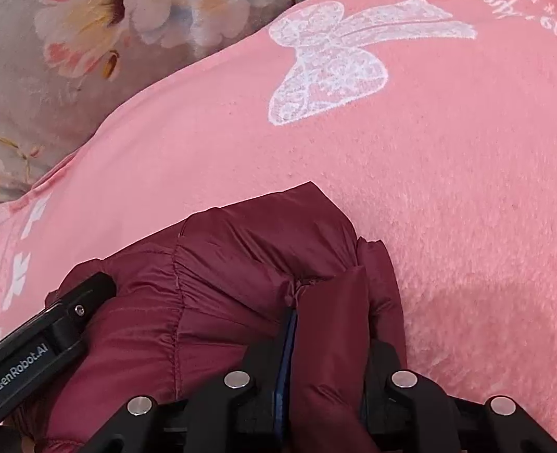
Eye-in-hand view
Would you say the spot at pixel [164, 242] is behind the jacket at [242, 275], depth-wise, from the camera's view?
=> yes
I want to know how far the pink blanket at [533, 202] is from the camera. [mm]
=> From the lens, the pink blanket at [533, 202] is about 112 mm away.
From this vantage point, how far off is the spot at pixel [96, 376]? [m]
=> The estimated depth of the spot at pixel [96, 376] from the camera is 0.103 m.
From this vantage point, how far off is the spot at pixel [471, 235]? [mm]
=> The range from the camera to the spot at pixel [471, 235] is 120 mm.
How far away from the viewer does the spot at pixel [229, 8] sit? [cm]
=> The distance between the lens and the spot at pixel [229, 8] is 39.2 cm.
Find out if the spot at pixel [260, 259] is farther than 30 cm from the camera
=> no
